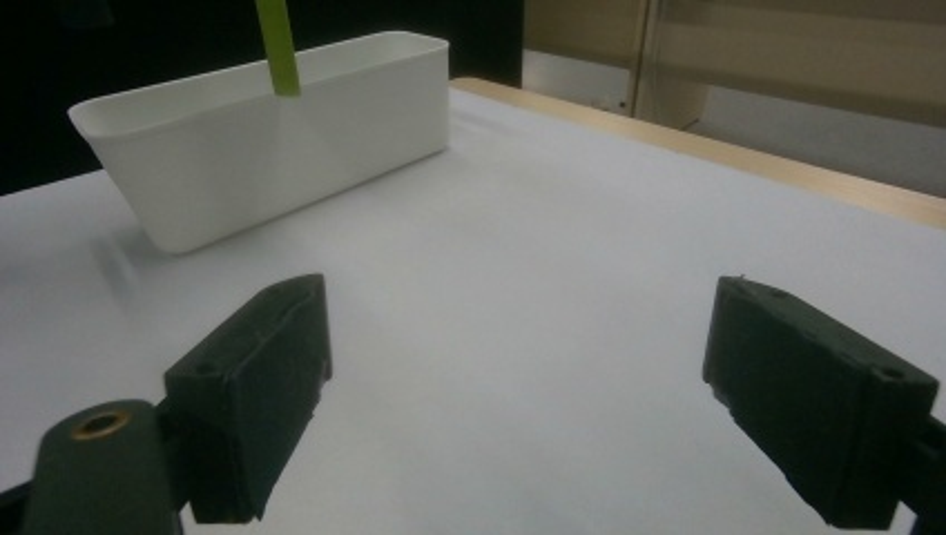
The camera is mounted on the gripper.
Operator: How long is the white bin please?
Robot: About 25.4 cm
